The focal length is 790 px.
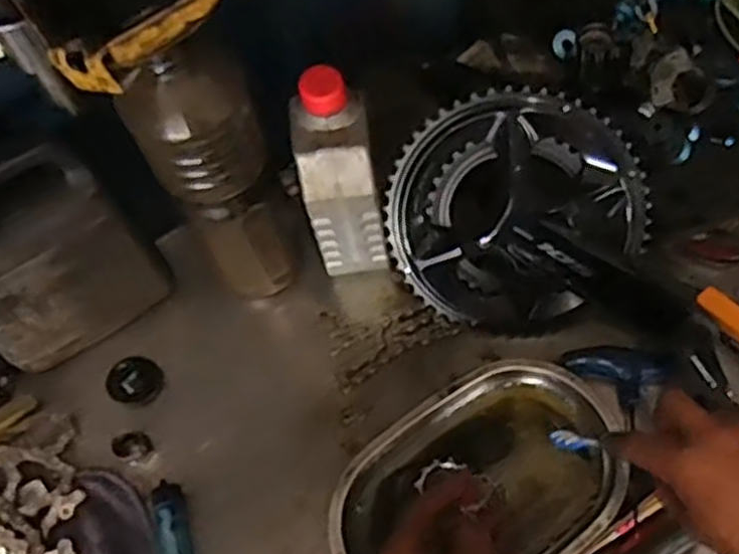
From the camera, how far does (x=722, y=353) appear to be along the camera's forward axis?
1.984ft

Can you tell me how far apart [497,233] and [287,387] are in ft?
0.699

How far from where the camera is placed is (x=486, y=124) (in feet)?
1.872

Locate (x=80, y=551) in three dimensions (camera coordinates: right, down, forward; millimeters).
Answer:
(-201, 198, 606)

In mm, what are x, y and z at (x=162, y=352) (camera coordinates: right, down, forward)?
(-161, 63, 682)

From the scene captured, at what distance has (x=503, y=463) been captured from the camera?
0.589 metres

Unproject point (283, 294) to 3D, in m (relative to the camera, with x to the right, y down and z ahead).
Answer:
(-0.069, 0.016, 0.700)

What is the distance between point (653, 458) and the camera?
48.1 cm

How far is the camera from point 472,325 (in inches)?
25.02

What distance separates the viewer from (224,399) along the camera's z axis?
2.175 ft

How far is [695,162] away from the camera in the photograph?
2.024 ft

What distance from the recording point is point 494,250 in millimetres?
606

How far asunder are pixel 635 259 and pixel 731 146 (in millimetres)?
139

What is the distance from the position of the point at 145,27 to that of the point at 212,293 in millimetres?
323

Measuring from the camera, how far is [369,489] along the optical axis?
59.0cm

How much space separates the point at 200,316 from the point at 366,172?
8.43 inches

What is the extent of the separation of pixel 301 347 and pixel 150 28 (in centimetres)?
32.4

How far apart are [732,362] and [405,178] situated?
0.299 metres

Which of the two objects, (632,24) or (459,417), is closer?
(459,417)

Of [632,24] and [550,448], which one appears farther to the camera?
[632,24]
